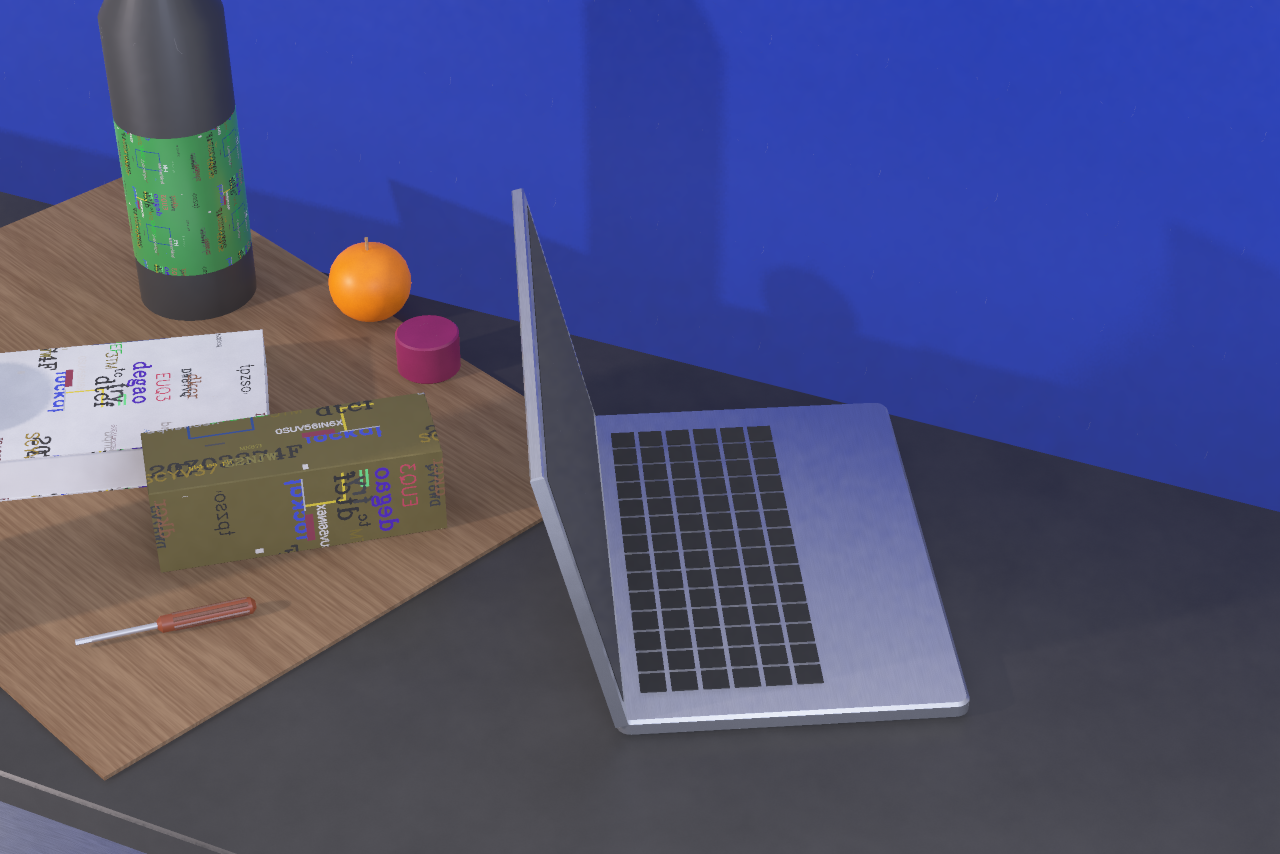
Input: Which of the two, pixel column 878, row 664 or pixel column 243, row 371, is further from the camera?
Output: Pixel column 243, row 371 is farther.
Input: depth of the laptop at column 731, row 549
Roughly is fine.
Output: It's about 1.5 m away.
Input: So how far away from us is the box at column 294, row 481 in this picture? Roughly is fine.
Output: That's 1.4 m.
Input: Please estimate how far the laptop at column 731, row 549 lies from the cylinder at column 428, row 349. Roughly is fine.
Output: Approximately 0.3 m.
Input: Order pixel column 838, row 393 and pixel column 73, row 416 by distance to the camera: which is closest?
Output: Should be pixel column 73, row 416.
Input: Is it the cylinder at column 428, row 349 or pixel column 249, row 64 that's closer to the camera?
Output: The cylinder at column 428, row 349, by the look of it.
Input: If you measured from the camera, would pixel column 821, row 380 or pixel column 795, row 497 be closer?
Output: Pixel column 795, row 497 sits closer.
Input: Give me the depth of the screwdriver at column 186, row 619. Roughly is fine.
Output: It's about 1.4 m away.
